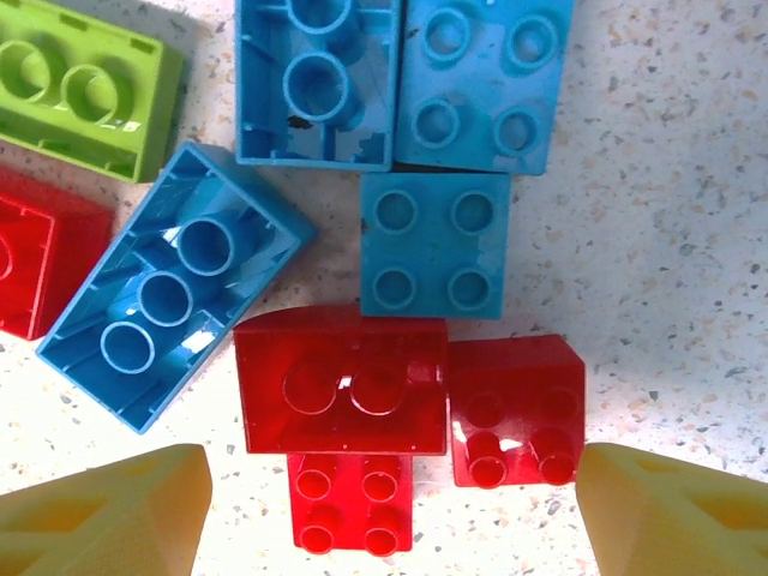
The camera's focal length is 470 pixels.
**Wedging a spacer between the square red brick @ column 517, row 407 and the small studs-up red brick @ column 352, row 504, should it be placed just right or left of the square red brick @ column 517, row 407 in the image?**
left

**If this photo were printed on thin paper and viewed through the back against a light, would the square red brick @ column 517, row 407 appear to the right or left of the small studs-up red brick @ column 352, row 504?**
left

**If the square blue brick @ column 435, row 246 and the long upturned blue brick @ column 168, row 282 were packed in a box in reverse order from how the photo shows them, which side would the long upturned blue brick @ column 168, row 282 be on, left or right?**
right

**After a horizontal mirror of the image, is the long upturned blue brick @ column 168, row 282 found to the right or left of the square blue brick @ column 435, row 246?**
right

